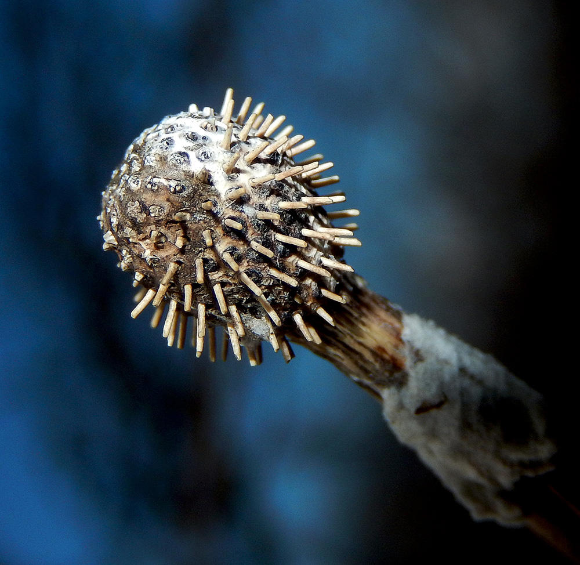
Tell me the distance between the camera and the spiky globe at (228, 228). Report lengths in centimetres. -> 3.1 cm
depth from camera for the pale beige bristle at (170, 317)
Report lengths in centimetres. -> 3.3 cm
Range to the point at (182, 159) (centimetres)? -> 3.1 cm
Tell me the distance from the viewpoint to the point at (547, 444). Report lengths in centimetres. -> 4.2 cm
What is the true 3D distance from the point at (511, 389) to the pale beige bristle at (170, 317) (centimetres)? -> 2.5 cm
